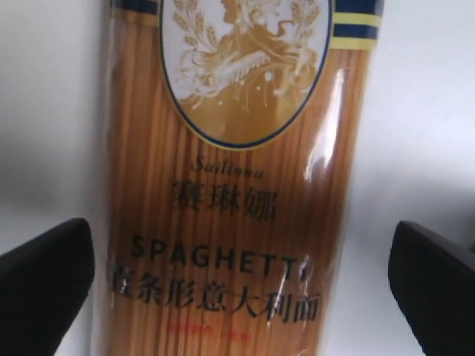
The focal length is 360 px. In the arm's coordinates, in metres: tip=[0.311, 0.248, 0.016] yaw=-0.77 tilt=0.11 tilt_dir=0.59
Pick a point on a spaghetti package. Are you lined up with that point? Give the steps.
Spaghetti package: pixel (236, 96)
Spot straight below the gripper: (240, 259)
Offset right in the image ≈ -0.002 m
Offset up in the image ≈ 0.054 m
Image right, in the arm's axes = (cos(yaw), sin(yaw)) = (cos(-0.77), sin(-0.77)) = (0.718, -0.696)
Image up, in the arm's axes = (-sin(yaw), cos(yaw)) = (0.696, 0.718)
Move = offset right × image right + offset up × image up = -0.002 × (0.718, -0.696) + 0.054 × (0.696, 0.718) = (0.036, 0.040) m
New position = tip + move = (0.311, 0.248) + (0.036, 0.040) = (0.347, 0.288) m
Length of the move = √(0.036² + 0.040²) = 0.054 m
Lined up (within 0.02 m)? 0.054 ≥ 0.02, so no
